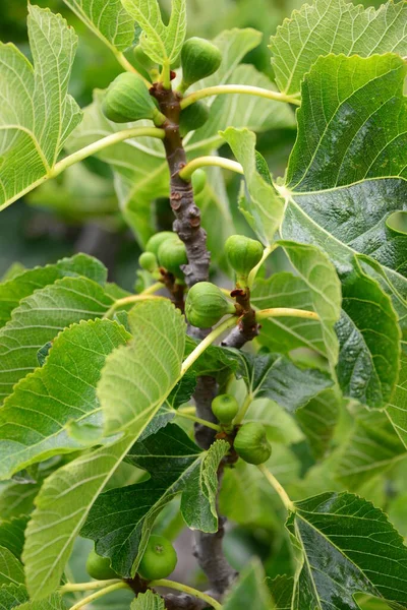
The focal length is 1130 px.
Work out whether point (231, 424) or the green leaf at pixel (104, 462) is the more distant one. Tell me briefly.
It would be point (231, 424).
What's the z-distance of the green fig at pixel (129, 101) from the camera? Tell me briefly.
Roughly 680 mm.
Let me know whether point (339, 501) is farther from the camera than 1100 mm.
No.
For this image, determine the depth of point (393, 32). Tell me briefly.
Maybe 670 mm.
